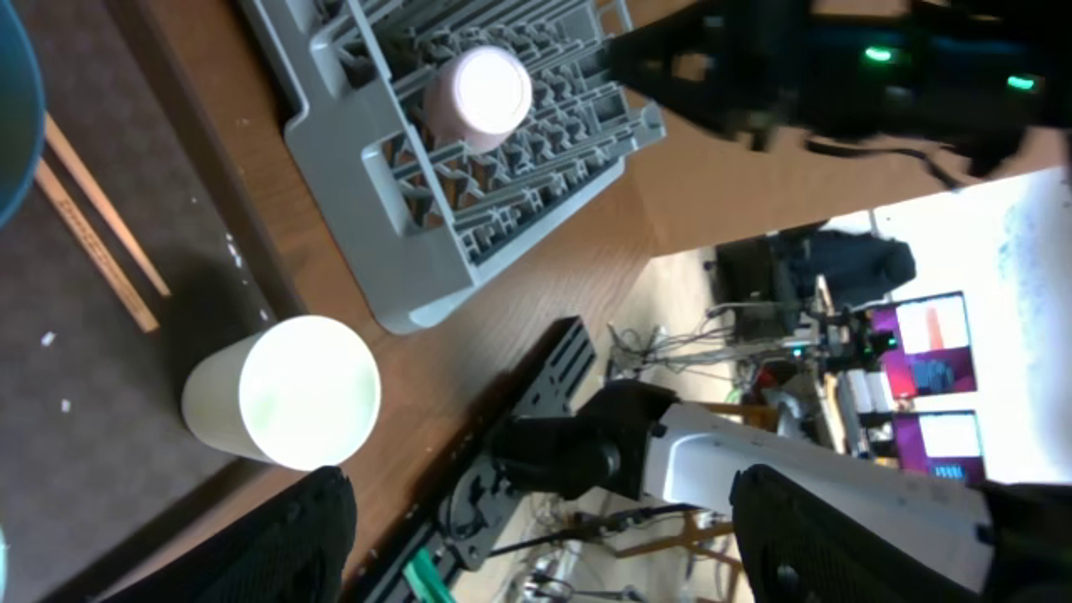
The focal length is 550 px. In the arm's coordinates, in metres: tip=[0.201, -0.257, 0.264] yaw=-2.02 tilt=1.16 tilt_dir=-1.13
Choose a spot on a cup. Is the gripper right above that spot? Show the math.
Cup: pixel (280, 394)
Spot straight below the gripper: (35, 486)
Error right in the picture: about 0.059 m
Error up in the picture: about 0.043 m
Picture right, in the arm's axes = (cos(yaw), sin(yaw)) = (cos(-2.02), sin(-2.02)) = (-0.434, -0.901)
Picture up, in the arm's axes = (-sin(yaw), cos(yaw)) = (0.901, -0.434)
Move = error right * picture right + error up * picture up = 0.059 * (-0.434, -0.901) + 0.043 * (0.901, -0.434) = (0.013, -0.072) m
Target = tip + move = (0.201, -0.257) + (0.013, -0.072) = (0.214, -0.329) m
Length of the move = sqrt(0.013^2 + (-0.072)^2) = 0.073 m
Lined up (within 0.02 m)? 0.073 >= 0.02, so no
